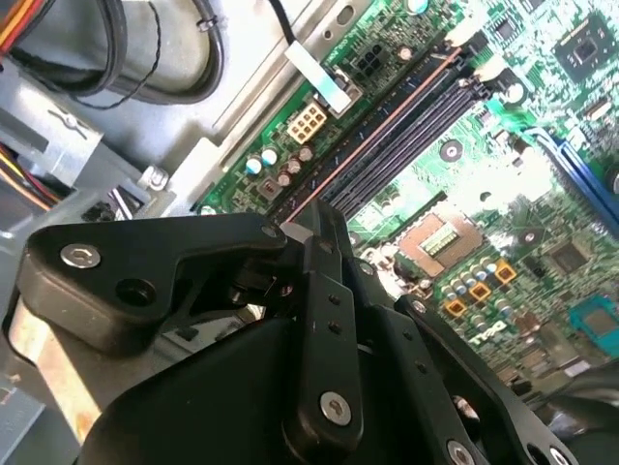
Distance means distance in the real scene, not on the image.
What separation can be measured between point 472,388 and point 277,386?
0.05m

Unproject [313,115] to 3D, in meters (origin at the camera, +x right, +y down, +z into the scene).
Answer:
(0.002, -0.055, 0.182)

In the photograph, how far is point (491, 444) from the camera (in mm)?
83

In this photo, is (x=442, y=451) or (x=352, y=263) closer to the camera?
(x=442, y=451)

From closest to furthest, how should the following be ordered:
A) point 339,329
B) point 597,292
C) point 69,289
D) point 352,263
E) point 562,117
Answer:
point 69,289
point 339,329
point 352,263
point 562,117
point 597,292

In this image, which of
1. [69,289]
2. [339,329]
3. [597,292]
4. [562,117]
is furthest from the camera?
[597,292]

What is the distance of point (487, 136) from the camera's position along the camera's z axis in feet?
0.64

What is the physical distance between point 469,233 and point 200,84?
0.560 feet

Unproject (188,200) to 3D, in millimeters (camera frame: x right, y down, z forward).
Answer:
(-71, -19, 226)

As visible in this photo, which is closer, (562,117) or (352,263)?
(352,263)

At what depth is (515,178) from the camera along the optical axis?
0.21m

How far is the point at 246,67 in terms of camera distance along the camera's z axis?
0.20 meters

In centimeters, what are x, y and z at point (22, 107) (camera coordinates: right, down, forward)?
(-11.6, -5.1, 15.3)

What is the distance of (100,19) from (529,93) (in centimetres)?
21.2

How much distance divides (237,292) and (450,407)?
0.06 metres

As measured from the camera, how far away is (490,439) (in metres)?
0.08

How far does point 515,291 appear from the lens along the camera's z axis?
242 millimetres

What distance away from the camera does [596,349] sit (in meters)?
0.23

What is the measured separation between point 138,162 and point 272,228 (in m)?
0.14

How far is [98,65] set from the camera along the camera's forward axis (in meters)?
0.19

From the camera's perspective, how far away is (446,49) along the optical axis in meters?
0.16

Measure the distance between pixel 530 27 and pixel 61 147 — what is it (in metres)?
0.21

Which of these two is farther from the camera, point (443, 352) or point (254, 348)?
point (443, 352)
